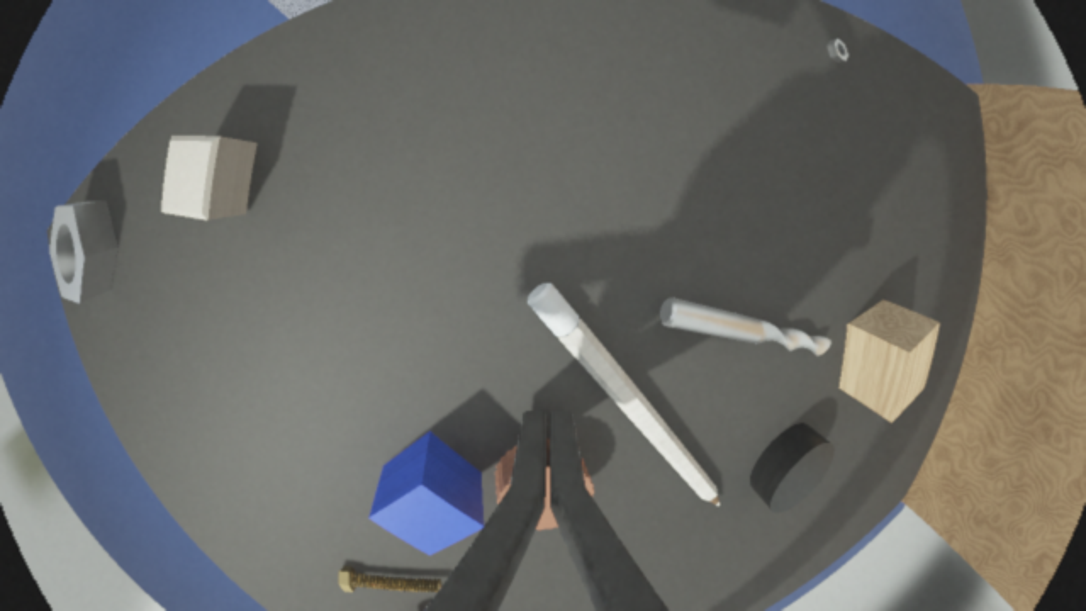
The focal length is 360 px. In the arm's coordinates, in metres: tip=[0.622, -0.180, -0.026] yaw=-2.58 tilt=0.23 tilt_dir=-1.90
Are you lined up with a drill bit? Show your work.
Drill bit: pixel (735, 326)
Where the gripper would land: (544, 415)
Offset right in the picture ≈ 0.065 m
Offset up in the picture ≈ 0.030 m
Picture right, in the arm's axes = (cos(yaw), sin(yaw)) = (cos(-2.58), sin(-2.58)) = (-0.846, -0.533)
Picture up, in the arm's axes = (-sin(yaw), cos(yaw)) = (0.533, -0.846)
Move = offset right × picture right + offset up × picture up = 0.065 × (-0.846, -0.533) + 0.030 × (0.533, -0.846) = (-0.039, -0.060) m
Target = tip + move = (0.622, -0.180) + (-0.039, -0.060) = (0.583, -0.240) m
Distance to move = √((-0.039)² + (-0.060)²) = 0.072 m
Lined up (within 0.02 m)? 0.072 ≥ 0.02, so no
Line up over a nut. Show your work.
Nut: pixel (837, 50)
Where the gripper would land: (544, 415)
Offset right in the picture ≈ 0.129 m
Offset up in the picture ≈ 0.149 m
Picture right, in the arm's axes = (cos(yaw), sin(yaw)) = (cos(-2.58), sin(-2.58)) = (-0.846, -0.533)
Picture up, in the arm's axes = (-sin(yaw), cos(yaw)) = (0.533, -0.846)
Move = offset right × picture right + offset up × picture up = 0.129 × (-0.846, -0.533) + 0.149 × (0.533, -0.846) = (-0.030, -0.195) m
Target = tip + move = (0.622, -0.180) + (-0.030, -0.195) = (0.592, -0.375) m
Distance to move = √((-0.030)² + (-0.195)²) = 0.197 m
Lined up before moving (within 0.02 m)? 0.197 ≥ 0.02, so no
